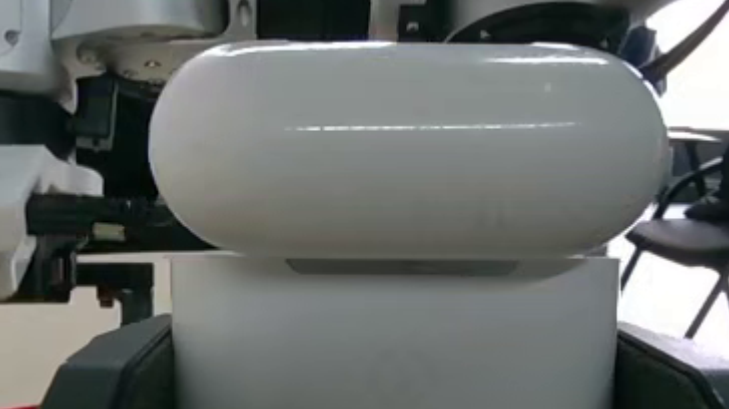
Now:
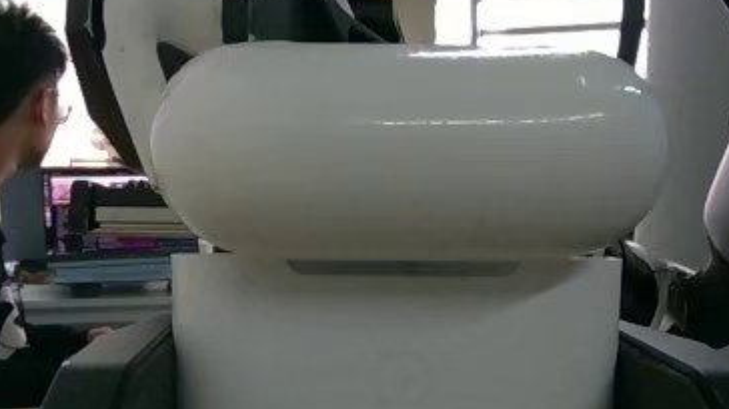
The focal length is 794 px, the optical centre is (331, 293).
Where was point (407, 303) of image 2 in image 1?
moved
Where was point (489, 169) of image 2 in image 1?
moved
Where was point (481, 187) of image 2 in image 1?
moved
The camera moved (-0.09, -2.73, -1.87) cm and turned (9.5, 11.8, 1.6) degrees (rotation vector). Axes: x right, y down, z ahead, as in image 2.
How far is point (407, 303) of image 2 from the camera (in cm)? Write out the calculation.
Match in image 1: it moved, so can't triangulate
Depth by eye: about 8.5 cm
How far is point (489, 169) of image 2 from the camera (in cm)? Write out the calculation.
Match in image 1: it moved, so can't triangulate
Depth by eye: about 7.2 cm
